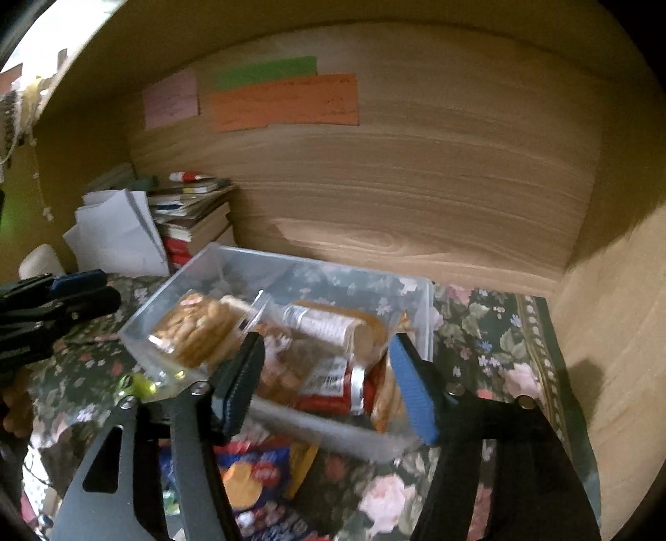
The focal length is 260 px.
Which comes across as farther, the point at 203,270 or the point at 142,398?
the point at 203,270

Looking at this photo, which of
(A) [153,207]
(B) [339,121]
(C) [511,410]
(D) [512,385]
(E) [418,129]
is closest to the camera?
(C) [511,410]

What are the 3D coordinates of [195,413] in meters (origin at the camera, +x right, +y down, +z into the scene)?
(-0.038, 0.040, 0.059)

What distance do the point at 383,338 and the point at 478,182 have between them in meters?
0.212

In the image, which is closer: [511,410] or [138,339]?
[511,410]

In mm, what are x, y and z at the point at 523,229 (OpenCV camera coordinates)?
(249, -58, 251)

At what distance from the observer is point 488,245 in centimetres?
28.4

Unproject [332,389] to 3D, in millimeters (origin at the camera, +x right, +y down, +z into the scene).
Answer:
(5, 93, 194)

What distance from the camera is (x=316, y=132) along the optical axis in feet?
0.901

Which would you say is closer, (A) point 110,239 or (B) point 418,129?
(B) point 418,129

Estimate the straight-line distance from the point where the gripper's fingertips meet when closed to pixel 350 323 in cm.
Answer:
6.1

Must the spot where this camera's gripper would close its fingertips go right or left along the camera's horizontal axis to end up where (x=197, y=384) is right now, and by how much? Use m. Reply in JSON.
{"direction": "left", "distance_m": 0.045}

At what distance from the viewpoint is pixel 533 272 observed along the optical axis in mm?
274

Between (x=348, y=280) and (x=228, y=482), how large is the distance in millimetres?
209

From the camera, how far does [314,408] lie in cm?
19.1

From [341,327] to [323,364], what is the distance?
0.039 meters

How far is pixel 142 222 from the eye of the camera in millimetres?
288

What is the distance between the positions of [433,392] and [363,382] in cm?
12.4

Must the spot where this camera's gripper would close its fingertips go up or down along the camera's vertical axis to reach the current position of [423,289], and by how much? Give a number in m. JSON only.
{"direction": "up", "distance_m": 0.023}

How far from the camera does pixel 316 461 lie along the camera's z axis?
0.534ft

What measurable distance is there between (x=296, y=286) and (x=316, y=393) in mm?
128

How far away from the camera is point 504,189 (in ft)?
0.773

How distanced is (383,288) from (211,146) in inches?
12.57

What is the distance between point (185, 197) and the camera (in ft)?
0.961

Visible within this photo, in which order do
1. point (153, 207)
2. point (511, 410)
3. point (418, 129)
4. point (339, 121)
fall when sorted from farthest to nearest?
point (153, 207)
point (339, 121)
point (418, 129)
point (511, 410)

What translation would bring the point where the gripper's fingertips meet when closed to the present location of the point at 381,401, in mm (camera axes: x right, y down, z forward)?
(35, 47, 24)

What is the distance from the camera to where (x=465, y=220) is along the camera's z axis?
0.913 feet
